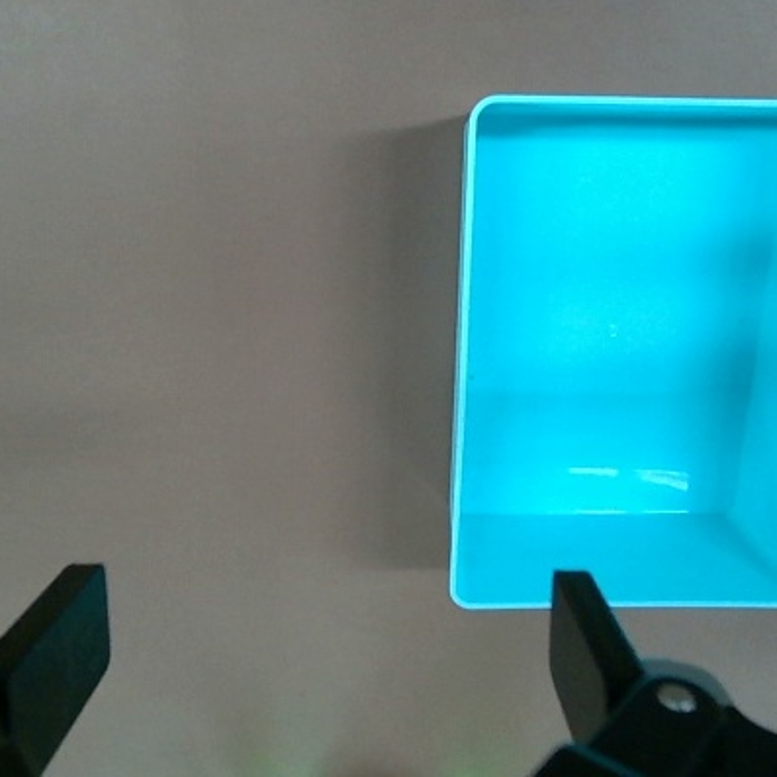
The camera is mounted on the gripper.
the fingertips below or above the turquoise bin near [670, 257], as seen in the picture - Below.
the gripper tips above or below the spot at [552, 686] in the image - Above.
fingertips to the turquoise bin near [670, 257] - 17in.
